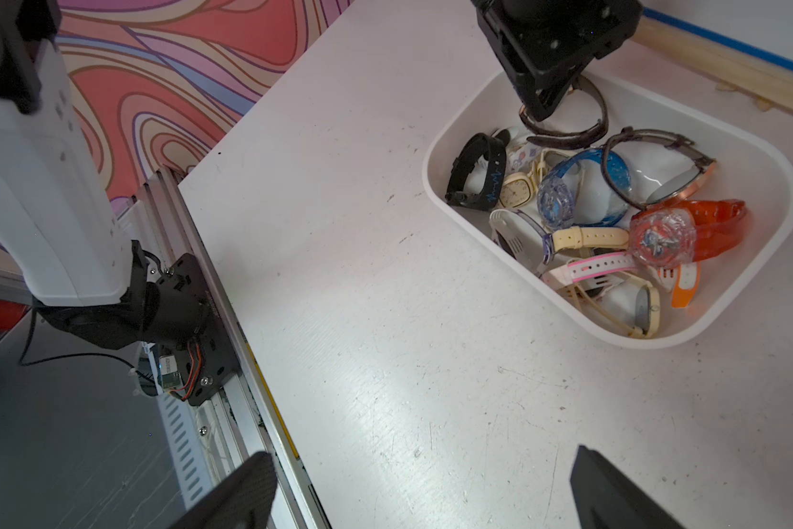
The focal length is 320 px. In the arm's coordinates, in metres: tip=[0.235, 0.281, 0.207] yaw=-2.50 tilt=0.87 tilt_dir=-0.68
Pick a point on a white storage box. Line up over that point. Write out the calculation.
White storage box: at (756, 177)
Going straight down, the gripper lands at: (497, 437)
Gap right in the picture ≈ 0.191 m
Gap up in the picture ≈ 0.158 m
Picture right, in the arm's axes = (cos(yaw), sin(yaw)) = (cos(-2.50), sin(-2.50)) = (-0.801, -0.598)
Picture up, in the arm's axes = (-sin(yaw), cos(yaw)) = (0.598, -0.801)
Move = gap right × picture right + gap up × picture up = 0.191 × (-0.801, -0.598) + 0.158 × (0.598, -0.801) = (-0.059, -0.241) m
New position = tip + move = (0.235, 0.281) + (-0.059, -0.241) = (0.176, 0.040) m
Distance to move = √((-0.059)² + (-0.241)²) = 0.248 m
Already lined up (within 0.02 m)? 0.248 ≥ 0.02, so no
